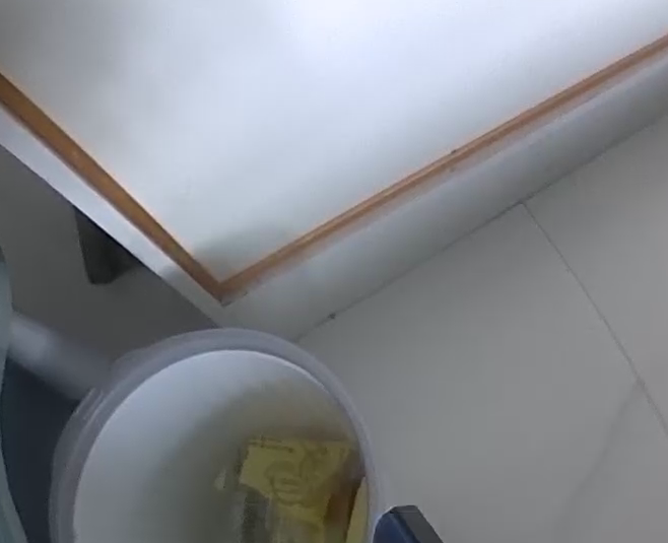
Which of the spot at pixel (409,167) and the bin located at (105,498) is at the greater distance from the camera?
the spot at pixel (409,167)
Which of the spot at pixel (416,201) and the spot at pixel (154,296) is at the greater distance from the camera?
the spot at pixel (154,296)
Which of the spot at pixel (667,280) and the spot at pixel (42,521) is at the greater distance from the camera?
the spot at pixel (667,280)
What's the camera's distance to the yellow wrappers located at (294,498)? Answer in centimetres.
45.7 cm
